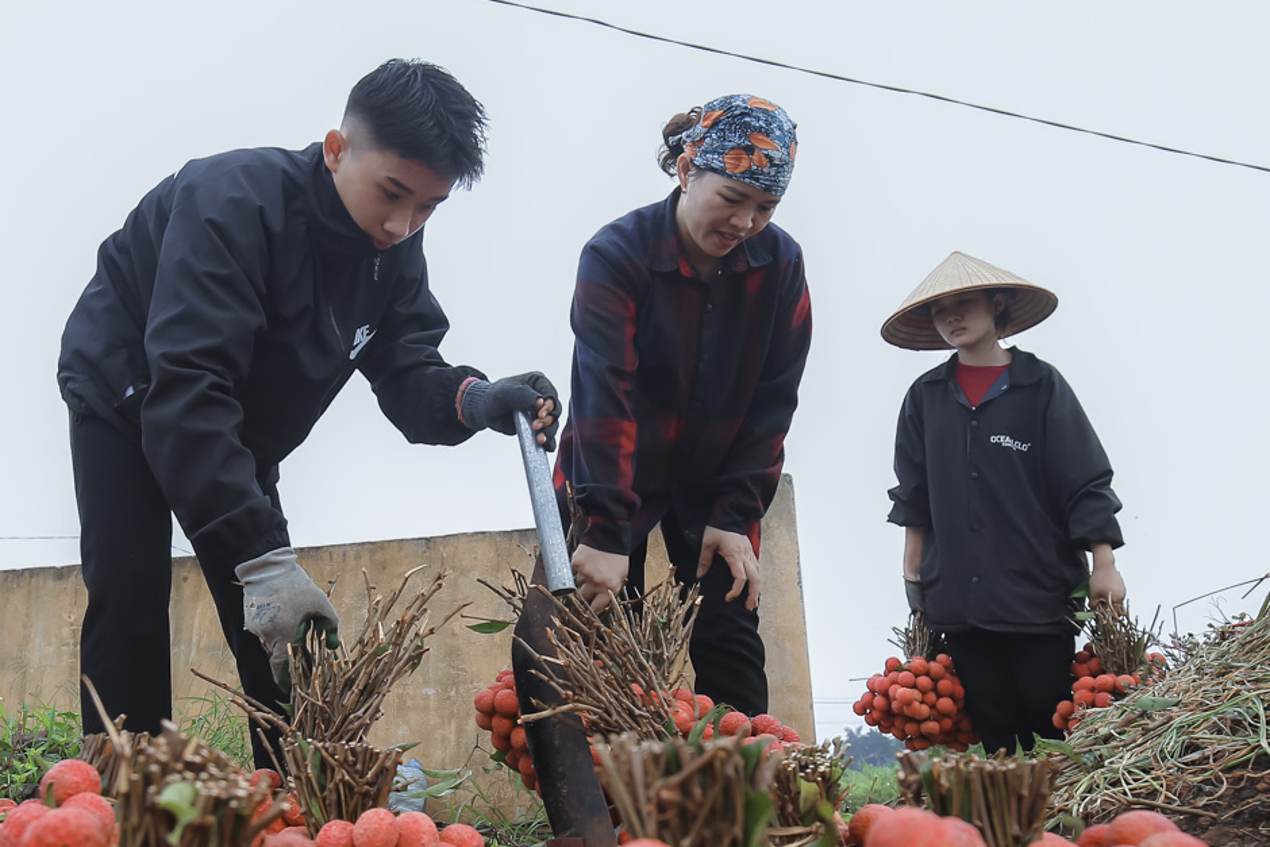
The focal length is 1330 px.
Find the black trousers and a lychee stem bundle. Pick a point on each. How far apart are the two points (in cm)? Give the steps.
Black trousers: at (143, 592), depth ≈ 227.9 cm
Lychee stem bundle: at (357, 668), depth ≈ 178.8 cm
Gap in the image plane ≈ 40.0 cm
Depth gap = 227.9 − 178.8 = 49.1 cm
Total distance = √(gap in the image plane² + depth gap²) = √(40.0² + 49.1²) = 63.3 cm
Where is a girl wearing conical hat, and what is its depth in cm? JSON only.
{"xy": [1001, 500], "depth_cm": 298.0}
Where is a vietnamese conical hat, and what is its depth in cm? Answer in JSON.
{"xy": [955, 285], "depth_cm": 322.8}
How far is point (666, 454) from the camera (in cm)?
259.5
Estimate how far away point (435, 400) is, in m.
2.61
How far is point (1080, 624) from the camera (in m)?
2.99
